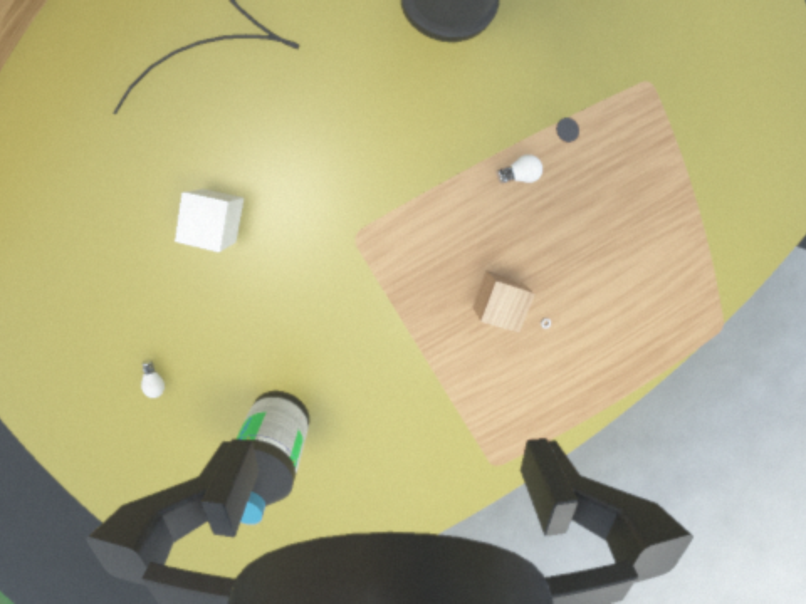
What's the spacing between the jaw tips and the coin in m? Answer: I estimate 0.364 m.
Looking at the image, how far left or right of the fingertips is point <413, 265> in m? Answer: Around 0.024 m right.
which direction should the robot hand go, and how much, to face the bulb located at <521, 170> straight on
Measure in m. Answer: 0.118 m right and 0.077 m up in the gripper frame.
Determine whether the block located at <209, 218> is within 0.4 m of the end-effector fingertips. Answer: yes
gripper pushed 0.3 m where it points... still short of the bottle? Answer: no
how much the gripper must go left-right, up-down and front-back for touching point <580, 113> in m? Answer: Go 0.186 m right, 0.139 m up and 0.299 m forward.
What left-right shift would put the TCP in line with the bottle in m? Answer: 0.104 m left to line up with the bottle.
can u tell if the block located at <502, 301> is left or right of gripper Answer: Right for the block located at <502, 301>.
